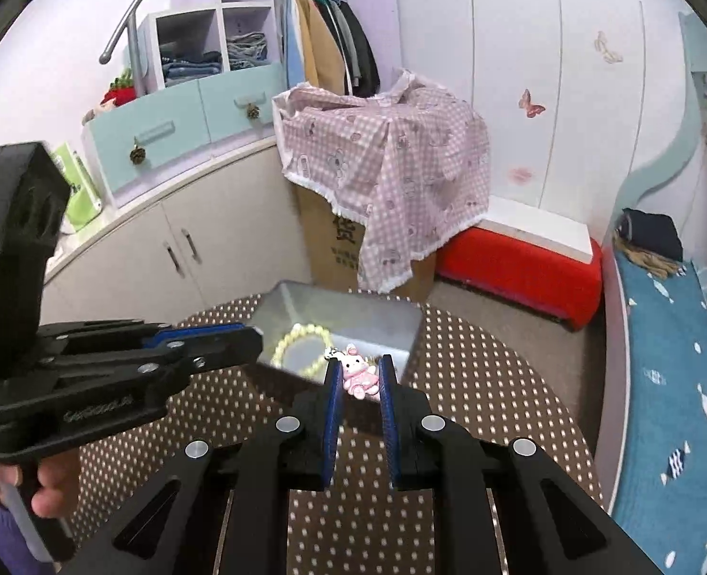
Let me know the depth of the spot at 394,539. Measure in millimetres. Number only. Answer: 156
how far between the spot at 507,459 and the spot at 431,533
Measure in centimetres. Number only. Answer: 16.8
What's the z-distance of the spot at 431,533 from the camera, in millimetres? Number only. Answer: 156
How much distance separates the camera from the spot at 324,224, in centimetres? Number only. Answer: 109.4
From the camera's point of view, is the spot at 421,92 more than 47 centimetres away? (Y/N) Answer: Y
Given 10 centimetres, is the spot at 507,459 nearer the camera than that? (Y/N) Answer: Y
